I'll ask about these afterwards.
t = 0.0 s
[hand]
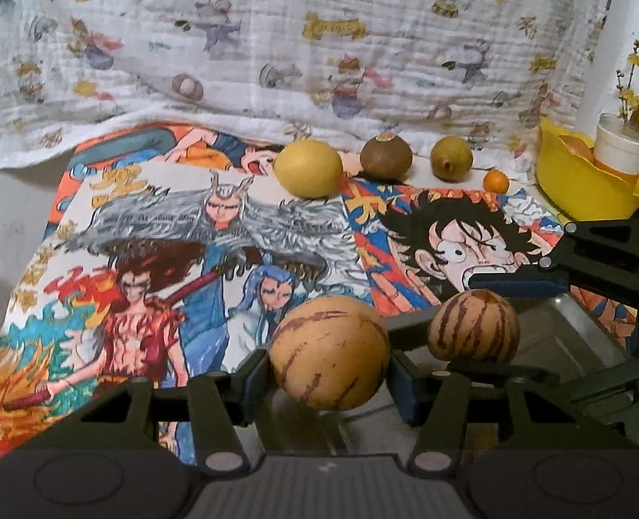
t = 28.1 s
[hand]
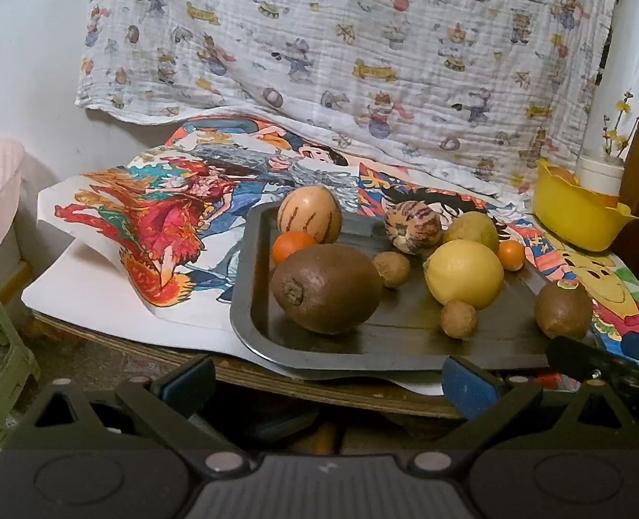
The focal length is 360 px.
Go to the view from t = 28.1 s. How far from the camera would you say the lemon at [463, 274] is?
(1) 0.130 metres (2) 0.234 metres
(2)
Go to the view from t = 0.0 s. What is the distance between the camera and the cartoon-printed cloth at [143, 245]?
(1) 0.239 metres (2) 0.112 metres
(1)
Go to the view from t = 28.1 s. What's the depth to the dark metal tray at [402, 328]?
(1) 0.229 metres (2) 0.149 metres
(1)
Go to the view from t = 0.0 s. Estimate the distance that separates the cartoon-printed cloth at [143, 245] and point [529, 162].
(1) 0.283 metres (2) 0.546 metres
(2)
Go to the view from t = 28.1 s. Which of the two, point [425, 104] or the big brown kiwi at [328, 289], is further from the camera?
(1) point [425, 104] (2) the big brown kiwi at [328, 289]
(1)
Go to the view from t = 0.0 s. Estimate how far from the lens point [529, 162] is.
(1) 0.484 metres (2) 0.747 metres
(1)
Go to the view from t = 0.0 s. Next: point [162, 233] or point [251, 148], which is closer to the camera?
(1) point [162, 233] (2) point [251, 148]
(1)
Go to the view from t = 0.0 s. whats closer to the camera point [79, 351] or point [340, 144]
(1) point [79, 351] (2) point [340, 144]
(1)
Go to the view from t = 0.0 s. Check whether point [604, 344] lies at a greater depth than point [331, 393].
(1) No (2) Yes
(2)
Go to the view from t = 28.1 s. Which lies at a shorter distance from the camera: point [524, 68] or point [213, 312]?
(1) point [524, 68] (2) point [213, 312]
(2)
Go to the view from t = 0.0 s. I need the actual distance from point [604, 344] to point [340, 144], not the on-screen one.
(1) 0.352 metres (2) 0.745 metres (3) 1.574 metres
(1)
